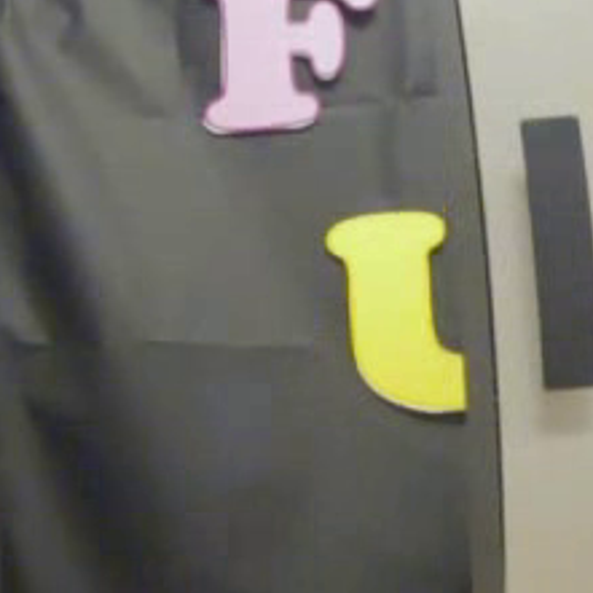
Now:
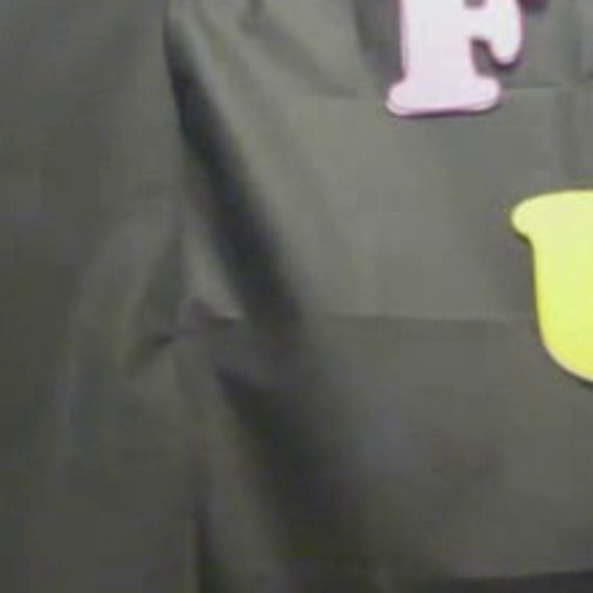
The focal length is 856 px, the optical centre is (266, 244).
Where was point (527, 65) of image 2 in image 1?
[348, 82]
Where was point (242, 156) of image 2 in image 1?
[55, 177]
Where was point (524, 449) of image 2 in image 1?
[335, 477]
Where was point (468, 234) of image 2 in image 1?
[280, 257]
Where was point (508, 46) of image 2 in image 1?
[330, 62]
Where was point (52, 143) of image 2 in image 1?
out of view
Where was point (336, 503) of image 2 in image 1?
[144, 532]
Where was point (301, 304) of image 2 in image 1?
[108, 328]
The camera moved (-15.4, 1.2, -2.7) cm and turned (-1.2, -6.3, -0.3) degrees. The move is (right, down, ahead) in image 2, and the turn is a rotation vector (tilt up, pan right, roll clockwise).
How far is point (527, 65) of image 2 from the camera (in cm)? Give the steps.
In image 1: (348, 82)
Lens distortion: too large to triangulate
Depth ~ 139.4 cm
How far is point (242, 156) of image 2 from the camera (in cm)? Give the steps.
In image 1: (55, 177)
Lens distortion: too large to triangulate
Depth ~ 143.1 cm
